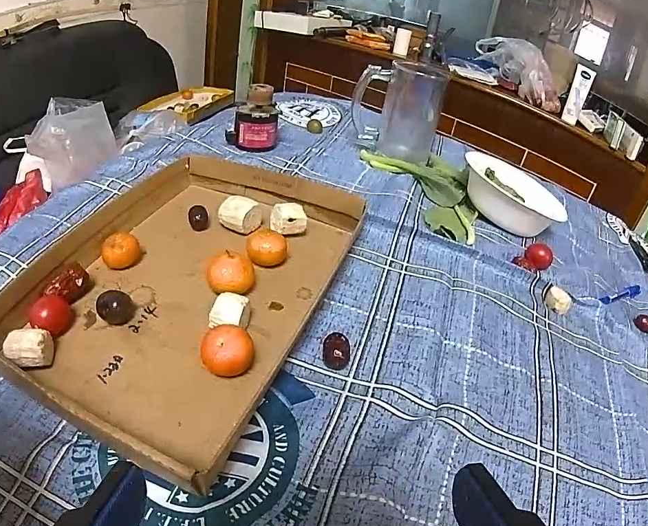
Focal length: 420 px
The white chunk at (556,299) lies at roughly 385mm from the camera.
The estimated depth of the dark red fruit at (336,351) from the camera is 283mm.
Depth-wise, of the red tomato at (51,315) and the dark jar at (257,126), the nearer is the red tomato.
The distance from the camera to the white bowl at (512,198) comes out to 446mm.
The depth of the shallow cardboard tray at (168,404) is 235mm.
